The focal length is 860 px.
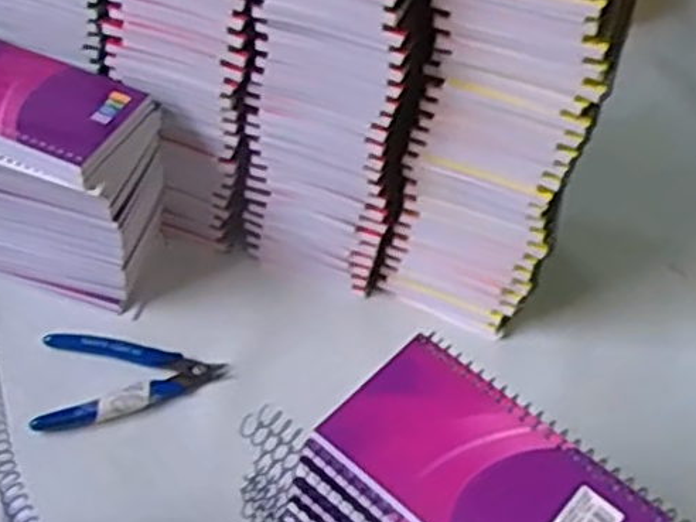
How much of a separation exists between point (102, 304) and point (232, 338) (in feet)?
0.30

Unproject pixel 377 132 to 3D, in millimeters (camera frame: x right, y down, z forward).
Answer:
(16, -77, 519)

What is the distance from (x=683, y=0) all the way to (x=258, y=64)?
0.67 metres

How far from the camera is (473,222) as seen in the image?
0.57 metres

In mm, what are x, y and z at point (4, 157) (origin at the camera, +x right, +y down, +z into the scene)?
(-206, -62, 492)

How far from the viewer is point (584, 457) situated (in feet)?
1.32

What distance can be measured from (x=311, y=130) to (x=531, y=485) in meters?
0.25

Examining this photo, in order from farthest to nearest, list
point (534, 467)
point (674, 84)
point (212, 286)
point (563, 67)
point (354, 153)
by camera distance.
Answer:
point (674, 84)
point (212, 286)
point (354, 153)
point (563, 67)
point (534, 467)

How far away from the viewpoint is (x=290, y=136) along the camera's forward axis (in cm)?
54.3

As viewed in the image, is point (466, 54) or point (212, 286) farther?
point (212, 286)

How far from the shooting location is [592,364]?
2.037 feet

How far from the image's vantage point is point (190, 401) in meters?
0.54

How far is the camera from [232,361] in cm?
56.8

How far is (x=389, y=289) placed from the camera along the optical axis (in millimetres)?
629

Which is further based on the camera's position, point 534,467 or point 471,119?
point 471,119

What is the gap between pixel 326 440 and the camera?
39.0 centimetres

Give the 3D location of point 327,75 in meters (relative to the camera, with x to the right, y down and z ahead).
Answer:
(-0.012, -0.108, 0.499)

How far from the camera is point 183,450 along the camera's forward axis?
1.698 feet

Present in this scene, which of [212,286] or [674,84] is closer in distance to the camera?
[212,286]

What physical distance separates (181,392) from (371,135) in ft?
0.66

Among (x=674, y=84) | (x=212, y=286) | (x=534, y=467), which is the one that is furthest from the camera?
(x=674, y=84)

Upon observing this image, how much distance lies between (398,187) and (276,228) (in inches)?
3.81

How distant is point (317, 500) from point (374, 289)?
24.7 centimetres
